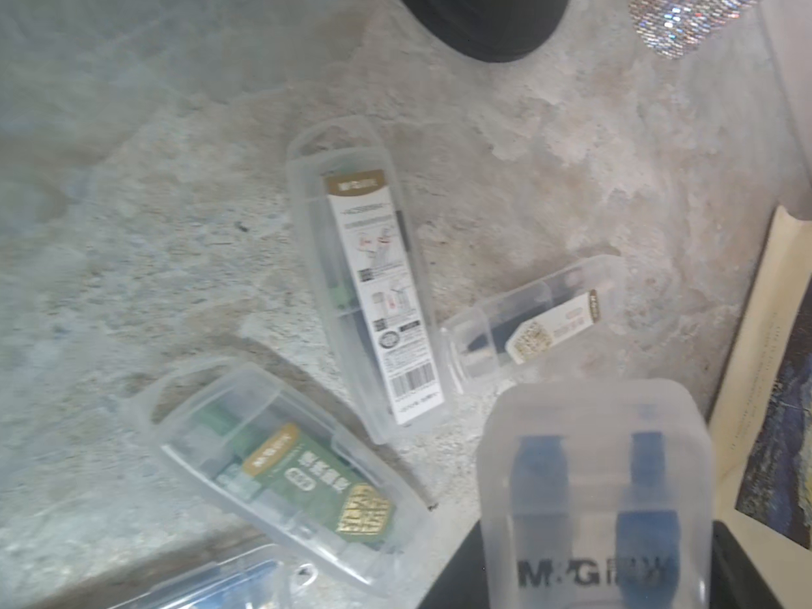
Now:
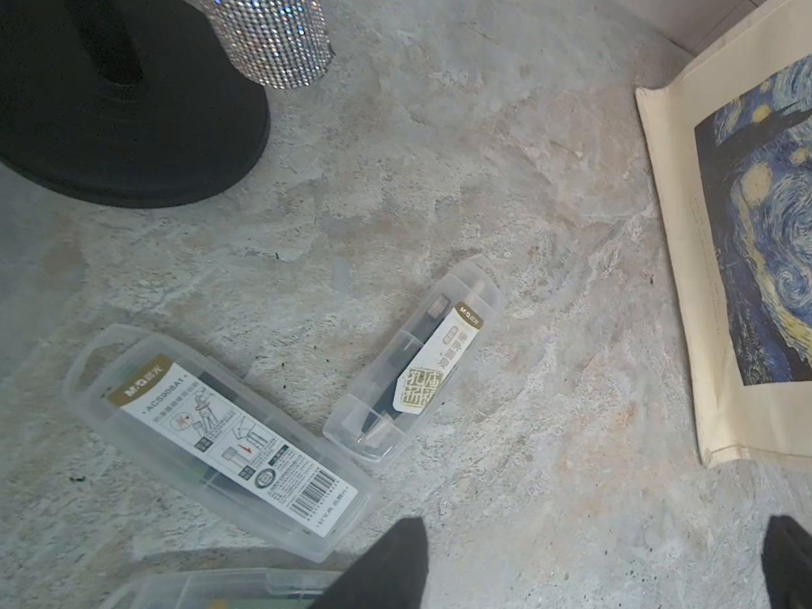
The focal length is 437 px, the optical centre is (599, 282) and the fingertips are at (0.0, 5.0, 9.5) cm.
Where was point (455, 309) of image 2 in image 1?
[588, 294]
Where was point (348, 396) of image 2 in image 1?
[477, 309]
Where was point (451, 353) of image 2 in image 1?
[566, 329]
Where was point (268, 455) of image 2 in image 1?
[402, 321]
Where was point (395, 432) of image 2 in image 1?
[491, 367]
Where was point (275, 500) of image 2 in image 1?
[384, 365]
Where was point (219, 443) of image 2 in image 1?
[376, 283]
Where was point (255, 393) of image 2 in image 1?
[417, 255]
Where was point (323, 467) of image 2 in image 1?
[432, 362]
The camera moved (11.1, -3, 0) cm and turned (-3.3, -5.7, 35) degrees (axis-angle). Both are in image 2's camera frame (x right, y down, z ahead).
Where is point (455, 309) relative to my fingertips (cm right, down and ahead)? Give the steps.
Same point in image 1: (588, 294)
Lens distortion: small
With the camera's turn undone = (588, 294) rotated by (3.3, 5.7, -35) degrees = (630, 262)
Disparity in x = 630 - 455 = 175 px
Pixels from centre = 630 - 599 = 31 px
Depth = (focal length * move right - pixels from centre * move ahead) / disparity = (437 * 11.1 - 31 * 0) / 175 = (4850.7 - 0) / 175 = 4850.7 / 175 = 27.7 cm
Right of the camera = (x - centre x) * depth / focal length = (455 - 599) * 27.7 / 437 = -9.1 cm
Down from the camera = (y - centre y) * depth / focal length = (309 - 282) * 27.7 / 437 = 1.7 cm
From the fingertips = (right, down, depth) - fingertips = (-9.1, 1.7, 27.7) - (0.0, 5.0, 9.5) = (-9.1, -3.3, 18.2) cm
Would closing now pinch that exact spot? no
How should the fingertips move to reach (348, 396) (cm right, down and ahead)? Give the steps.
Same point in image 1: (477, 309)
Lens distortion: small
With the camera's turn undone = (477, 309) rotated by (3.3, 5.7, -35) degrees = (550, 336)
Disparity in x = 550 - 348 = 202 px
Pixels from centre = 550 - 599 = -49 px
Depth = (focal length * move right - pixels from centre * move ahead) / disparity = (437 * 11.1 - (-49) * 0) / 202 = (4850.7 - 0) / 202 = 4850.7 / 202 = 24.0 cm
Right of the camera ~ -13.7 cm
Down from the camera ~ 5.8 cm
From the fingertips = (right, down, depth) - fingertips = (-13.7, 5.8, 24.0) - (0.0, 5.0, 9.5) = (-13.7, 0.8, 14.5) cm
Would closing now pinch that exact spot? no
